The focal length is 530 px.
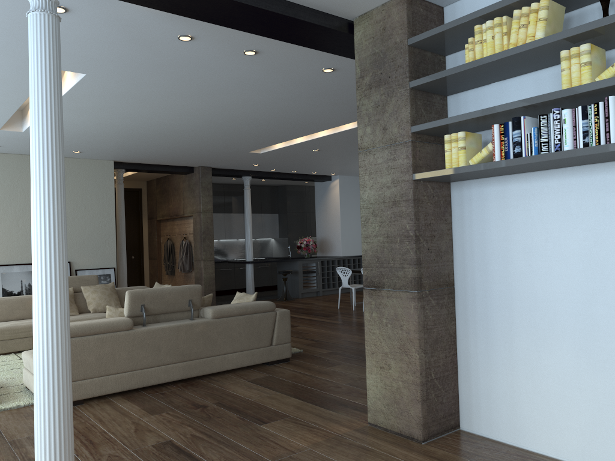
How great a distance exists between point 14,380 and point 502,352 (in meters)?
4.84

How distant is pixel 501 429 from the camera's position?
3.49 meters

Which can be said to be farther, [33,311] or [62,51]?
[62,51]

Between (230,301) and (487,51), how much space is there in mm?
10276

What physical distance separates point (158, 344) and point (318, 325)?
3.87 m

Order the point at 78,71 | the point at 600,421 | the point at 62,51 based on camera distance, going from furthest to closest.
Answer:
the point at 78,71 > the point at 62,51 > the point at 600,421

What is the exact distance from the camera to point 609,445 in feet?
9.74

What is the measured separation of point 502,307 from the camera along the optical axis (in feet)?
11.4

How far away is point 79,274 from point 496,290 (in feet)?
26.4

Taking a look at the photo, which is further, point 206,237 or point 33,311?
point 206,237

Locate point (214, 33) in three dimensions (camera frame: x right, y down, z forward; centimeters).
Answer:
(-73, -153, 414)

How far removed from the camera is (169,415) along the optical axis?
4.26 m

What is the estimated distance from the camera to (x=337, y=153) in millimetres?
10145

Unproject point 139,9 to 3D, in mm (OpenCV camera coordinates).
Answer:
(-1163, -1524, 3678)

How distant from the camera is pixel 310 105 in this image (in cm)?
646

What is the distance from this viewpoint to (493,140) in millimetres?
3103

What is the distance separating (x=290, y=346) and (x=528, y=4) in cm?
424

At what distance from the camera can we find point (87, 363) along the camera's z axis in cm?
466

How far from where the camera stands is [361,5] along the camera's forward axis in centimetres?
373

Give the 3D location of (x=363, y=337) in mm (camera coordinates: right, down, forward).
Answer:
(771, 1480, 7396)

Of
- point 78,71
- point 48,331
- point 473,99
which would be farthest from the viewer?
point 78,71

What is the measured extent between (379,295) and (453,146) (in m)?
1.15

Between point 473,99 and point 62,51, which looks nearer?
point 473,99
